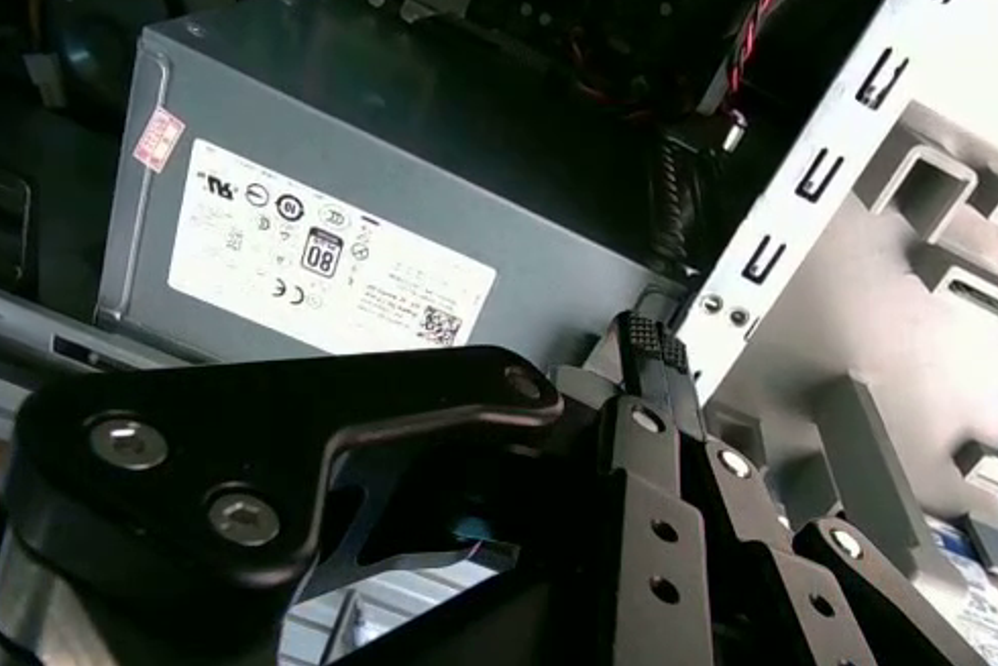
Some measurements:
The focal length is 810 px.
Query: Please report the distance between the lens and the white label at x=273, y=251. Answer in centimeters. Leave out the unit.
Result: 20.4
